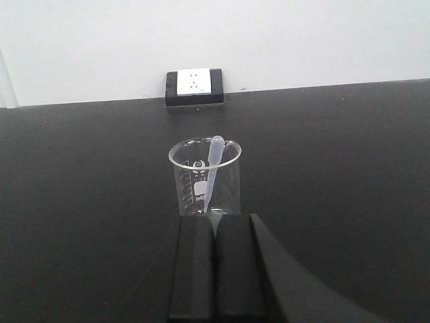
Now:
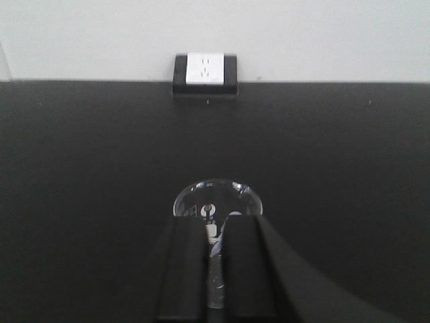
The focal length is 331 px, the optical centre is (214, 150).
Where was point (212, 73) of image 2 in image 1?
[200, 85]
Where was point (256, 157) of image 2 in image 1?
[243, 144]
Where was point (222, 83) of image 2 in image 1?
[209, 93]
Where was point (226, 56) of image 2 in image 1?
[211, 69]
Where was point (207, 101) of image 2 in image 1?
[198, 110]
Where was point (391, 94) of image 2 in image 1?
[362, 92]
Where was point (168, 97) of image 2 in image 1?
[162, 109]
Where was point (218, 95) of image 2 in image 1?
[207, 104]
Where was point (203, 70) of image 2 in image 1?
[192, 83]
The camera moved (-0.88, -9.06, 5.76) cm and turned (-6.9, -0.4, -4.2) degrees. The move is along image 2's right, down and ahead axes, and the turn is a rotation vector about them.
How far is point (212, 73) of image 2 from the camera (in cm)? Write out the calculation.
Match in image 1: (200, 85)
Lens distortion: small
Corrected for the turn = (200, 85) rotated by (6.9, 0.4, 4.2) degrees = (208, 42)
Shift in y = 42 - 73 = -31 px
Pixels from centre = 42 - 150 = -108 px
Depth = (focal length * move down - pixels from centre * move ahead) / shift = (331 * (-9.06) - (-108) * 5.76) / (-31) = (-2998.86 - (-622.08)) / (-31) = -2376.78 / (-31) = 76.7 cm
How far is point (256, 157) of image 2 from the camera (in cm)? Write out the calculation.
Match in image 1: (243, 144)
Lens distortion: small
Corrected for the turn = (243, 144) rotated by (6.9, 0.4, 4.2) degrees = (247, 106)
Shift in y = 106 - 157 = -51 px
Pixels from centre = 106 - 150 = -44 px
Depth = (focal length * move down - pixels from centre * move ahead) / shift = (331 * (-9.06) - (-44) * 5.76) / (-51) = (-2998.86 - (-253.44)) / (-51) = -2745.42 / (-51) = 53.8 cm
